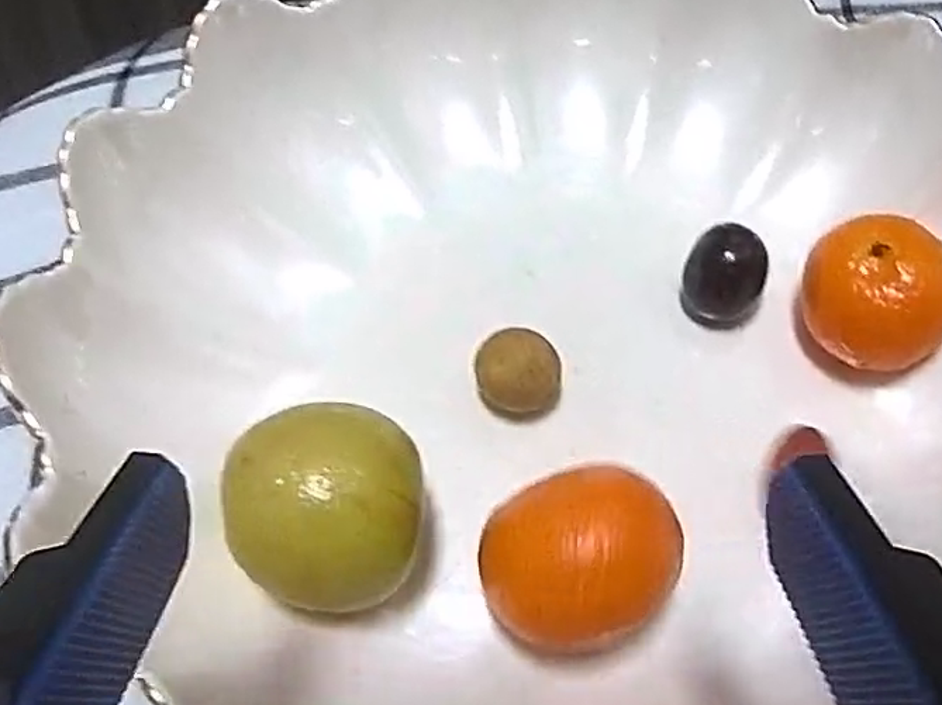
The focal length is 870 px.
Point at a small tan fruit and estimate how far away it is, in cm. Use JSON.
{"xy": [520, 372], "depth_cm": 22.1}
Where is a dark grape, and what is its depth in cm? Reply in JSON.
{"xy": [724, 275], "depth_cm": 23.7}
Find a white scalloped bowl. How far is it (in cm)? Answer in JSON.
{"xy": [348, 123], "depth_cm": 27.5}
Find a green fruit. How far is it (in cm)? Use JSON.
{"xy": [323, 503], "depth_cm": 17.0}
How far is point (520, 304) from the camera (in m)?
0.26
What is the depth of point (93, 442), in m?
0.18
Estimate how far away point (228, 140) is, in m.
0.25
